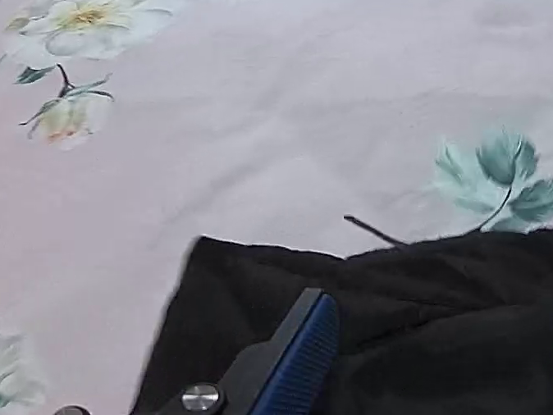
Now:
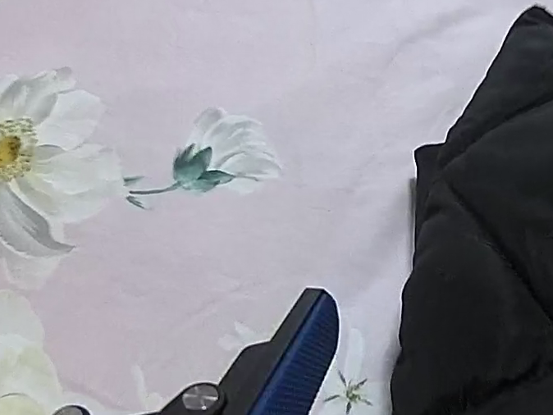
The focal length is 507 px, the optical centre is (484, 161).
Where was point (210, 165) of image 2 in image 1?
out of view
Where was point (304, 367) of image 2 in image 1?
on the gripper
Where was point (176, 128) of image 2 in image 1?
out of view
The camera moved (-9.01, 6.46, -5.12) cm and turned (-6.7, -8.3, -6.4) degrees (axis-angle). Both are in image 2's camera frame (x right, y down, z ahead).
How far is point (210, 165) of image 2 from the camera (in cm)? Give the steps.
Match in image 1: out of view, so can't triangulate
Depth: about 23.5 cm
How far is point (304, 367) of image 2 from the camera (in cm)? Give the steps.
Match in image 1: it moves with the camera, so can't triangulate
Depth: about 9.2 cm
